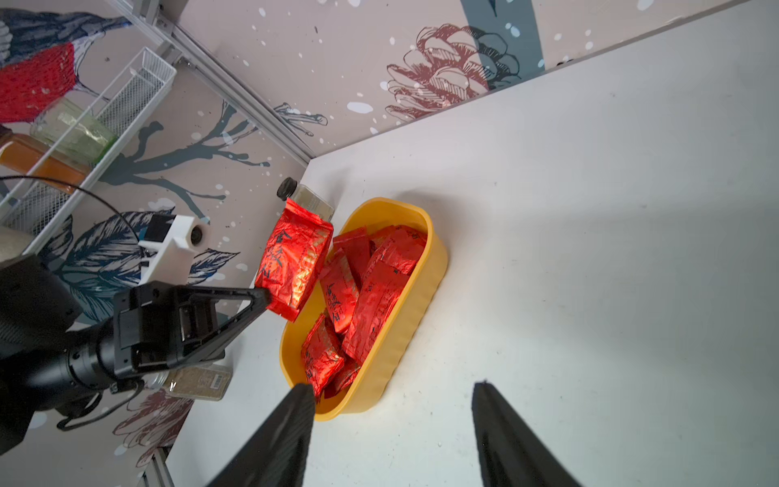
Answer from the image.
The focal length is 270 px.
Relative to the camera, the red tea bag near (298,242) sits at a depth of 26.4 cm.
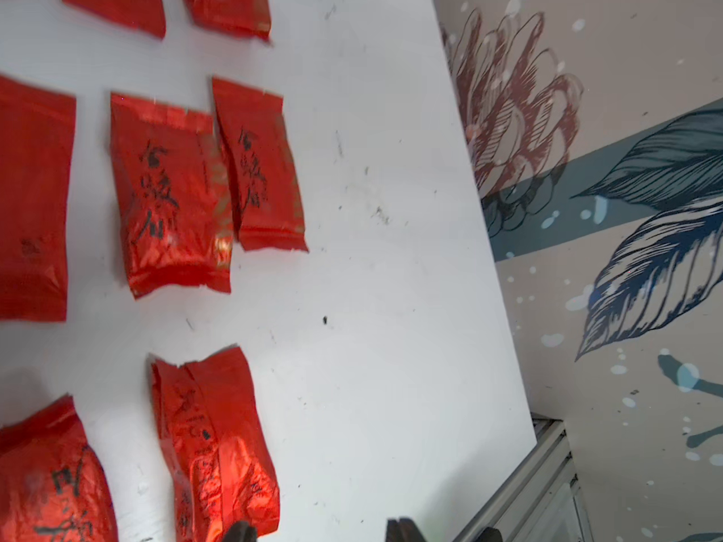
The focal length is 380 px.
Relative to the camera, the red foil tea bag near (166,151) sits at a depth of 19.9 cm.
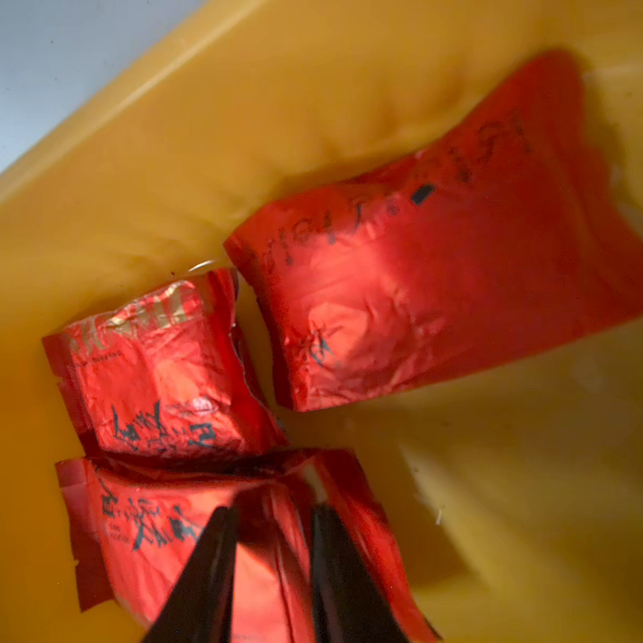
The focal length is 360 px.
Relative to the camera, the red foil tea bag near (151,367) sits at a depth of 10.6 cm.
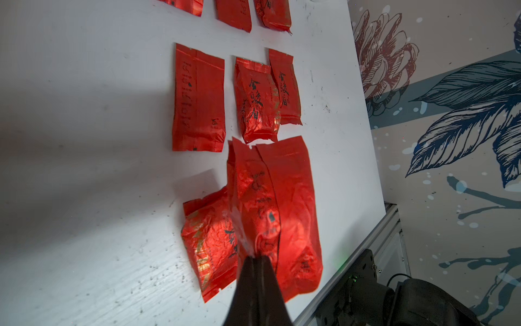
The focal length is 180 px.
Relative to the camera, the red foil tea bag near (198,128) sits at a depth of 18.9 cm.
